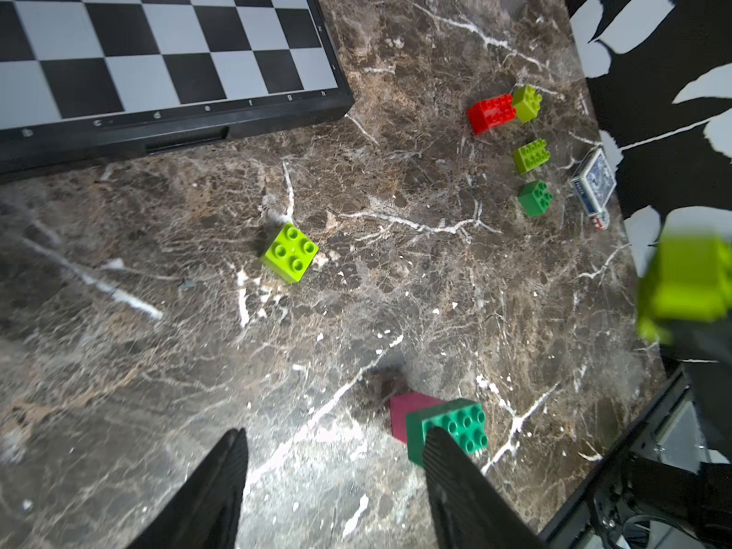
**Question:** The surface at <135, 427> — depth in cm?
**Answer:** Approx. 17.5 centimetres.

**Question:** The surface at <79, 113> — depth in cm?
**Answer:** Approx. 15.1 centimetres.

**Question:** The surface at <38, 116> — depth in cm?
**Answer:** Approx. 14.1 centimetres.

**Question:** The surface at <112, 497> — depth in cm?
**Answer:** Approx. 16.5 centimetres.

**Question:** The surface at <590, 487> — depth in cm?
**Answer:** Approx. 43.7 centimetres.

**Question:** The surface at <308, 137> — depth in cm?
**Answer:** Approx. 26.6 centimetres.

